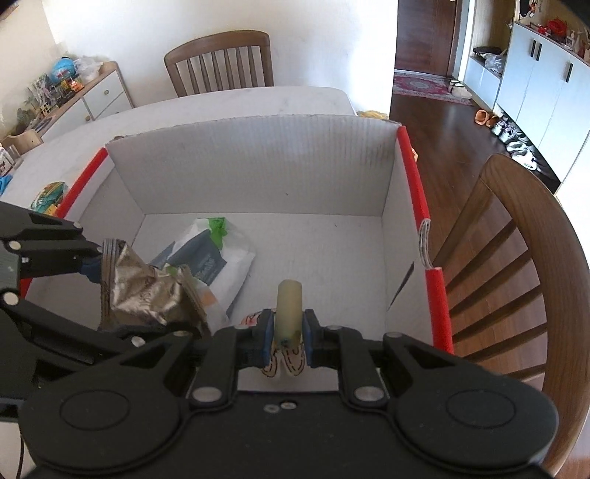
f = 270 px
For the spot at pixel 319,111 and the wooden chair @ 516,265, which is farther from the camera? The more distant is the spot at pixel 319,111.
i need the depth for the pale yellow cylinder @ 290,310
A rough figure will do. Looks like 140 millimeters.
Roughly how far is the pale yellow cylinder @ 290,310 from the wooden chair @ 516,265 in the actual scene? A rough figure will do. Around 358 millimeters, point to point.
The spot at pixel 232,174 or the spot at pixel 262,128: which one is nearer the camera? The spot at pixel 262,128, I think.
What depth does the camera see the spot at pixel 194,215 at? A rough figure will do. That's 288 millimeters.
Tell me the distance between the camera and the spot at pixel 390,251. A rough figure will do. Approximately 213 millimeters.
